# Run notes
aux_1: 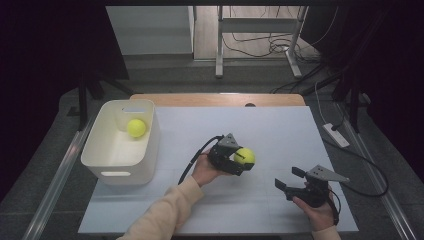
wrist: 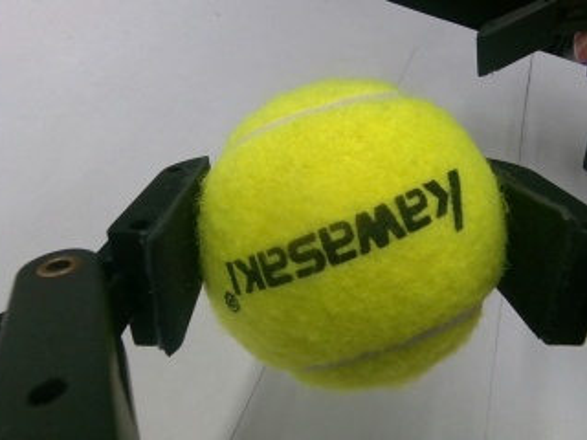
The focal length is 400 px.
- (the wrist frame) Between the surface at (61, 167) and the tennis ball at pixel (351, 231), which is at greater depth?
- The surface at (61, 167)
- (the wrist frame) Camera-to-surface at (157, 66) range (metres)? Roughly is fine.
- 0.27 meters
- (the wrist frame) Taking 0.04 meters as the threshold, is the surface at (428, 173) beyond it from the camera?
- Yes
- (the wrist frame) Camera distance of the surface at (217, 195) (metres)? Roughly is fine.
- 0.07 meters
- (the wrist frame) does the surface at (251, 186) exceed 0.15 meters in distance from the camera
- No
